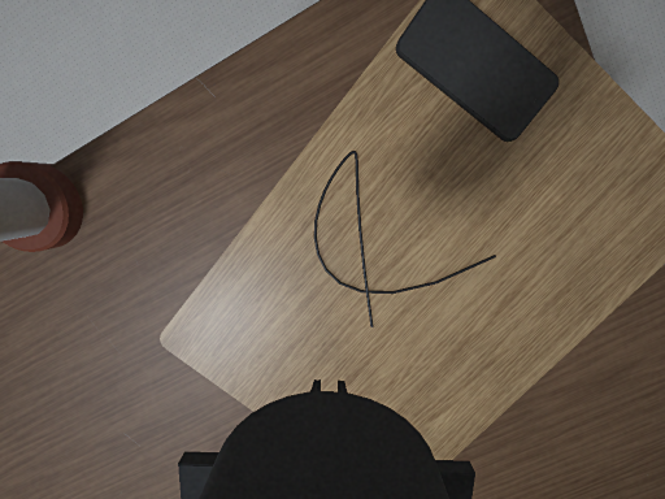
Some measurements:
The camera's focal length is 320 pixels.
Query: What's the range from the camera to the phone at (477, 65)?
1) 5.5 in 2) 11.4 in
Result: 2)
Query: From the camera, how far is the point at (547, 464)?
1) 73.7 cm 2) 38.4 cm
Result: 2)
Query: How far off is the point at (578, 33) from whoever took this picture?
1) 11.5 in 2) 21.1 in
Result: 1)
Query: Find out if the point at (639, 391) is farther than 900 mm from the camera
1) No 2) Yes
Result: 1)
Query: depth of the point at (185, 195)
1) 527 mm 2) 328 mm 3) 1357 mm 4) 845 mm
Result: 2)
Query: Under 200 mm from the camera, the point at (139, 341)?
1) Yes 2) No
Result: 2)
